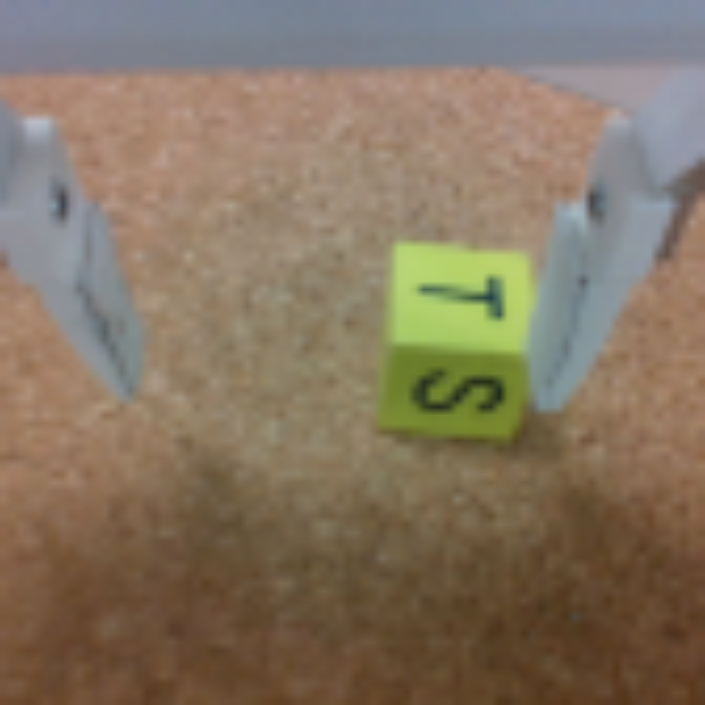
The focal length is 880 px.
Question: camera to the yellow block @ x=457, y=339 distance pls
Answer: Estimated at 198 millimetres.

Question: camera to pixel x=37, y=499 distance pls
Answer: Estimated at 199 millimetres.

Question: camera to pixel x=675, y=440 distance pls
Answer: Estimated at 227 millimetres.

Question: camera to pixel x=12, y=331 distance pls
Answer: Estimated at 230 millimetres.

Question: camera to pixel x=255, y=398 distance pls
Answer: Estimated at 223 millimetres.

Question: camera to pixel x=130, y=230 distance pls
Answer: Estimated at 258 millimetres.

